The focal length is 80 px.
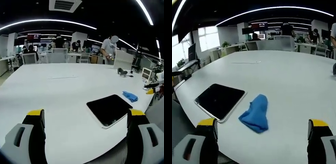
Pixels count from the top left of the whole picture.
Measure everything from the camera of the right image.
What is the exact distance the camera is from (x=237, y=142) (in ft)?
0.50

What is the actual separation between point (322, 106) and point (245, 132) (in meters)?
0.26

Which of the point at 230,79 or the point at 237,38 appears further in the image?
the point at 237,38

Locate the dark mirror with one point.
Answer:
(219,100)

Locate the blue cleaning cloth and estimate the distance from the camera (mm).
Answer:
(256,113), 200 mm

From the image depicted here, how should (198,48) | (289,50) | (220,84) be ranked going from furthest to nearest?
(198,48) > (289,50) > (220,84)

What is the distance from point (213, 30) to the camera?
3.83 metres

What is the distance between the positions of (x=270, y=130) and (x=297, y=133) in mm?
72

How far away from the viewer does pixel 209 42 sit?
152.80 inches

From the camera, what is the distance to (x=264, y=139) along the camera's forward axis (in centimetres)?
15.2

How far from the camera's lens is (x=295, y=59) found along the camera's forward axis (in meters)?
0.65

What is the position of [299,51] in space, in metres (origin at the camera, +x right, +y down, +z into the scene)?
(1.593, -1.098, 2.341)

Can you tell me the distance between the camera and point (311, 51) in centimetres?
219.1

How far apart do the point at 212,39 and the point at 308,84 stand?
5382 millimetres

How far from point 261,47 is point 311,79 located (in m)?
1.17

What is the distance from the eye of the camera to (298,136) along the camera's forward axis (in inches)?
5.37

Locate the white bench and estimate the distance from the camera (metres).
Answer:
(292, 86), 0.313 metres

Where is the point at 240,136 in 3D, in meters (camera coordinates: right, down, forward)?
(-0.036, 0.138, 0.165)

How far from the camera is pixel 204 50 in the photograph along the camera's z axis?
3.74 metres

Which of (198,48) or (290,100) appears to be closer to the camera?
(290,100)
